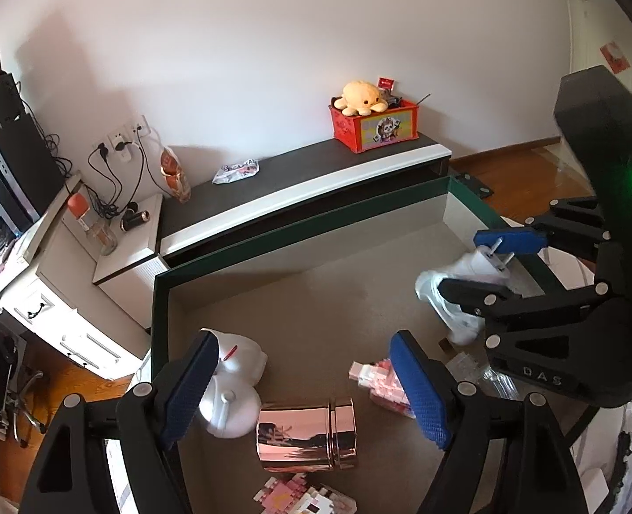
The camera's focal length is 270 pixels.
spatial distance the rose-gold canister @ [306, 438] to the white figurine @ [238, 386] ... 5.2cm
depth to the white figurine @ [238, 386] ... 14.1cm
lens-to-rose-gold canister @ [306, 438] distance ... 11.3cm
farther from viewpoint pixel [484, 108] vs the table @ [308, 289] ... pixel [484, 108]
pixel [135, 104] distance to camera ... 72.9cm
